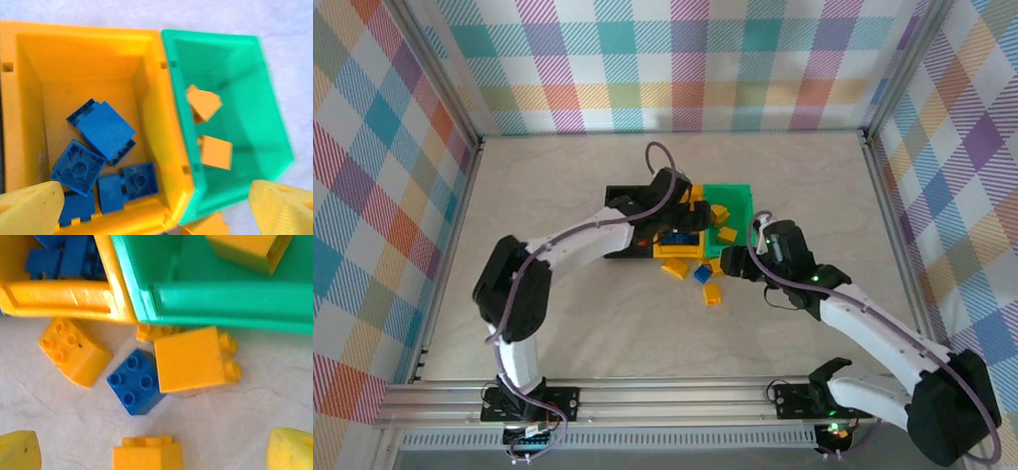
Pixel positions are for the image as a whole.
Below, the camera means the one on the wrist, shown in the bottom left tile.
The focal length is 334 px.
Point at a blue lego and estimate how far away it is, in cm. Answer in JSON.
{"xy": [134, 381], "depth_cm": 21.3}
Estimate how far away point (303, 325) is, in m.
0.160
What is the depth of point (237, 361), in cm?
20.6
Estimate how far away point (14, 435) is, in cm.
8.5
